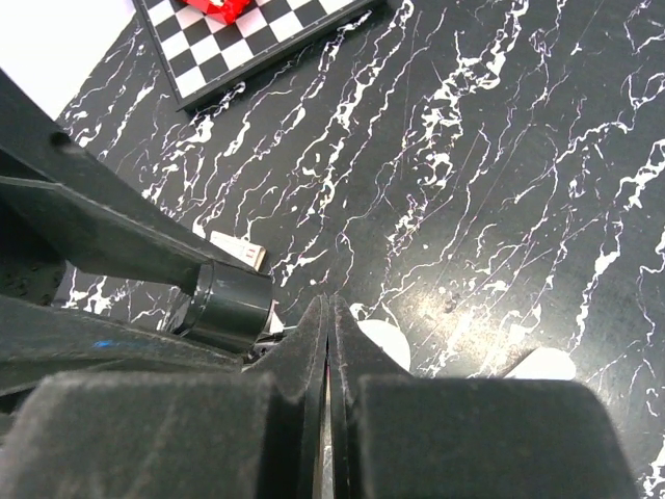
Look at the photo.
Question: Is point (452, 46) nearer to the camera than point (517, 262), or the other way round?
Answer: Point (517, 262)

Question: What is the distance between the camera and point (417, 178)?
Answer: 0.451 m

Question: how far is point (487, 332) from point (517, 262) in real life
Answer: 0.076 m

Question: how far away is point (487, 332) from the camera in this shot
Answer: 0.394 m

